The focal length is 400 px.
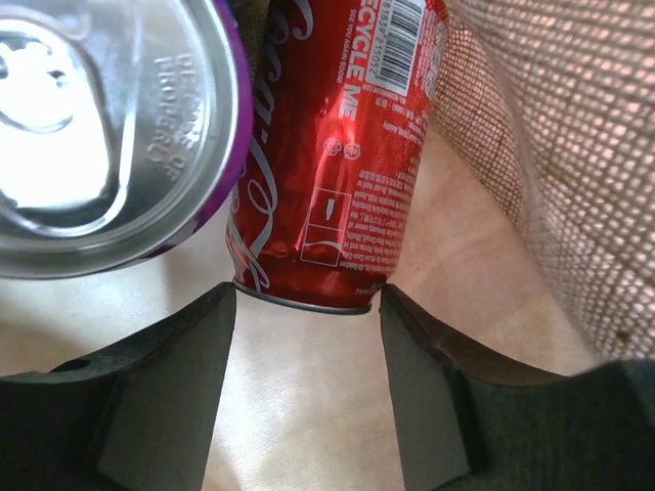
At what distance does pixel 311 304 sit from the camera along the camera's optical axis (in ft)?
0.398

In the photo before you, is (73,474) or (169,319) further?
(169,319)

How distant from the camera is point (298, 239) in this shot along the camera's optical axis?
118 mm

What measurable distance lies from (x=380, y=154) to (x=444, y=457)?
0.081m

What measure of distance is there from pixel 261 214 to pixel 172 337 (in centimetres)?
4.4

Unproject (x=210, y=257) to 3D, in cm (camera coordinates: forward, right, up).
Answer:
(17.2, -4.9, -0.6)

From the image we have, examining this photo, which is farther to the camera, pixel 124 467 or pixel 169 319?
pixel 169 319

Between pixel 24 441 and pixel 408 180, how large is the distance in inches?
4.46

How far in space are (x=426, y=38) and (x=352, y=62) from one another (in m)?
0.026

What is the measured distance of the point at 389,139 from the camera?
0.120 meters

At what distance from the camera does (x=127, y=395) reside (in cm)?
6.7

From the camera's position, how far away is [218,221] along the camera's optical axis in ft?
0.554

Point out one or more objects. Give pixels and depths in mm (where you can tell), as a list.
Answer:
- red can (328, 153): 114 mm
- purple can (102, 133)

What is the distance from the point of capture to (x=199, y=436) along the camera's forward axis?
0.106 metres

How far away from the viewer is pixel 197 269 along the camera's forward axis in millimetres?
172

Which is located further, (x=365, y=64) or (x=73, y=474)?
(x=365, y=64)

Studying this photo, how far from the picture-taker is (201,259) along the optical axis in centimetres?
17.1

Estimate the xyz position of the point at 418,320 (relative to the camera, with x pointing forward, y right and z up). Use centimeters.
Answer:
(10.6, 2.5, -2.1)
